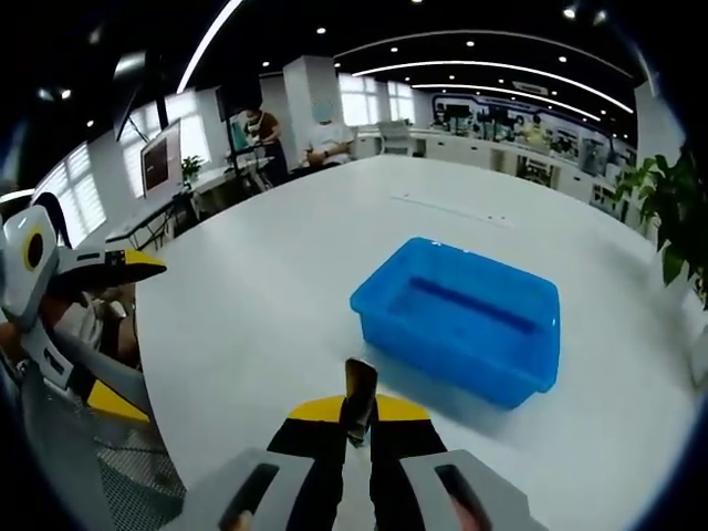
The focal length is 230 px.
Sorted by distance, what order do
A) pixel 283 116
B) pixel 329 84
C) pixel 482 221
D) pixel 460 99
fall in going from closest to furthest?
pixel 482 221
pixel 329 84
pixel 283 116
pixel 460 99

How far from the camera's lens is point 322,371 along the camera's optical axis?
193 mm

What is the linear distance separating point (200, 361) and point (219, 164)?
14.816 ft

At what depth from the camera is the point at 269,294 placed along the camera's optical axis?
283 mm

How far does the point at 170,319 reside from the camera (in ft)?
0.852

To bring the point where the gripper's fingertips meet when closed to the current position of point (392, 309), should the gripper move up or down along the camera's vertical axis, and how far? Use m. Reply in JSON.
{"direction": "up", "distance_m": 0.033}

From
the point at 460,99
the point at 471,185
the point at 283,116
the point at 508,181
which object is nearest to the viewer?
the point at 471,185

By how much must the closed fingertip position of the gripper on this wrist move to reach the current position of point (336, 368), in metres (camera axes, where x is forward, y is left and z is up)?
(0.069, 0.022, -0.015)

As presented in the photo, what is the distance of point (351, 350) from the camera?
0.209 meters

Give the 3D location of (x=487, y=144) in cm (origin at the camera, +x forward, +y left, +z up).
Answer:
(185.5, -135.9, 143.8)

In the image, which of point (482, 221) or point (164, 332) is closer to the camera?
point (164, 332)

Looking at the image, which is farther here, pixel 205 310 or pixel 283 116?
pixel 283 116

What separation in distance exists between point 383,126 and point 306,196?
103.11 inches

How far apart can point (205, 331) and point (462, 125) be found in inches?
226.51

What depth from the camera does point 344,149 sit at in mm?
2056

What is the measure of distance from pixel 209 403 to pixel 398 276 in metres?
0.230

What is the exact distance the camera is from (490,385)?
13.8cm

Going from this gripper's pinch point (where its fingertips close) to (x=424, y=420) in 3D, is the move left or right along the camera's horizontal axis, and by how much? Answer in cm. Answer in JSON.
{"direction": "right", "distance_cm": 2.1}

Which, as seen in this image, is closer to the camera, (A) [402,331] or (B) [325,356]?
(A) [402,331]

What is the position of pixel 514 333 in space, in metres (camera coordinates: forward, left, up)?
(0.192, -0.158, -0.052)

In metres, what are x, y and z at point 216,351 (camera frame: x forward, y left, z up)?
(0.215, 0.155, -0.076)

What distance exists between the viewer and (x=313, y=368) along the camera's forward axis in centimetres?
19.6

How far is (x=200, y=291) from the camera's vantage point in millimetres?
305

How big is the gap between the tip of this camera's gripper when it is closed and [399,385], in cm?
6.4

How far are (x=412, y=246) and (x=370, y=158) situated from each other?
944 mm

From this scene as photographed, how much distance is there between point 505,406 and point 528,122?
5.671 m

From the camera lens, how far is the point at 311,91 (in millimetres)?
2799
